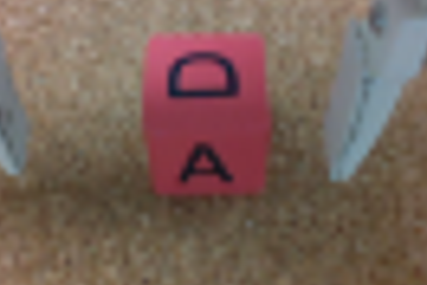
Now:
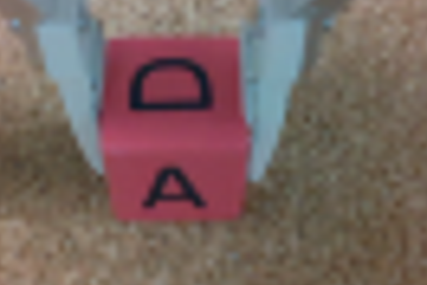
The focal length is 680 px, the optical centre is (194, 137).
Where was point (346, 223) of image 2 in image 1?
[348, 192]
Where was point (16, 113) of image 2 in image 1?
[57, 104]
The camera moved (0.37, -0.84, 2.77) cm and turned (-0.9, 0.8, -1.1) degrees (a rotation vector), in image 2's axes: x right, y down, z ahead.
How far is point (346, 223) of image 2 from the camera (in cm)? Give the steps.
Match in image 1: (348, 192)
Lens distortion: small
With the camera's turn undone = (348, 192) rotated by (0.9, -0.8, 1.1) degrees = (337, 184)
Shift in y = 184 - 223 = -39 px
Pixels from centre = 184 - 137 = 47 px
Depth = (focal length * move down - pixels from centre * move ahead) / shift = (680 * (-0.84) - 47 * 2.77) / (-39) = (-571.2 - 130.19) / (-39) = -701.39 / (-39) = 18.0 cm
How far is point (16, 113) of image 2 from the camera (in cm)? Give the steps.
Match in image 1: (57, 104)
Lens distortion: small
With the camera's turn undone = (57, 104) rotated by (0.9, -0.8, 1.1) degrees = (48, 90)
Shift in x = 48 - 16 = 32 px
Pixels from centre = 48 - 194 = -146 px
Depth = (focal length * move right - pixels from centre * move ahead) / shift = (680 * 0.37 - (-146) * 2.77) / 32 = (251.6 - (-404.42)) / 32 = 656.02 / 32 = 20.5 cm
